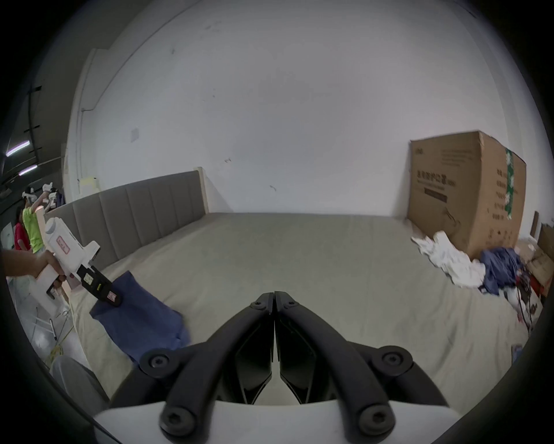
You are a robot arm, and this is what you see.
**Question:** The spot at <231, 192> or the spot at <398, 165>, farther from camera?
**Answer:** the spot at <231, 192>

**Question:** Please compute the straight-line distance between the spot at <262, 257> and the spot at <392, 202>. Report lengths in cm. Round it.
**Answer:** around 90 cm

**Question:** Which is more close to camera, the spot at <415, 219> or the spot at <254, 283>?
**Answer:** the spot at <254, 283>

**Question:** what is distance between the spot at <217, 264> and the spot at <398, 165>
Report lengths in cm. Round it.
**Answer:** around 113 cm

**Question:** In the actual world, the spot at <231, 192> is how far from the spot at <415, 219> in cm? Round it.
**Answer:** around 128 cm

